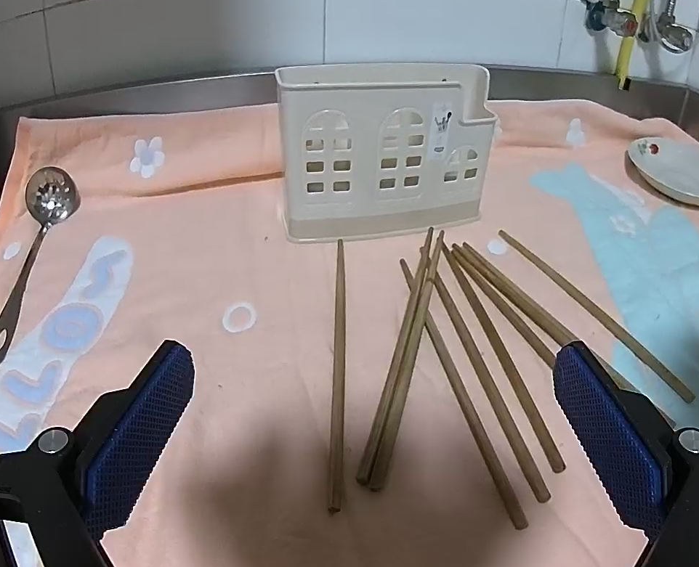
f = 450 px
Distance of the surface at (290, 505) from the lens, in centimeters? That's 21.5 cm.
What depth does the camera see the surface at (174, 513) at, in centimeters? It's about 20.5 cm away.
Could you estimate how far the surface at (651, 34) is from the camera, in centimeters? It's roughly 48.9 cm from the lens.
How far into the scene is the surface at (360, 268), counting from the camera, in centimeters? Estimated at 36.9 cm.
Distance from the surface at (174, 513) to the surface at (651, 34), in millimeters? Estimated: 794 mm.
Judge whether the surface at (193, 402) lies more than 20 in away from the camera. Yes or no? no
